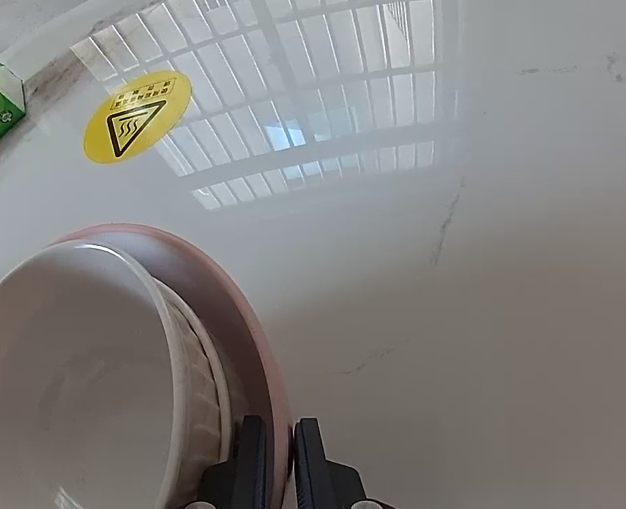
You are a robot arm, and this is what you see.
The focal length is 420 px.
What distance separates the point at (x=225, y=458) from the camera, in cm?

9.6 centimetres

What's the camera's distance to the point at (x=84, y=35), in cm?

40.4 centimetres

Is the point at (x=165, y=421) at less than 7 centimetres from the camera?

no

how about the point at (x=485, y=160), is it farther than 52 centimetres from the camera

no

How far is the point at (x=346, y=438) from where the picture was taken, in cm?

16.7 centimetres

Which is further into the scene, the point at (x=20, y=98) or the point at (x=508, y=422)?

the point at (x=20, y=98)

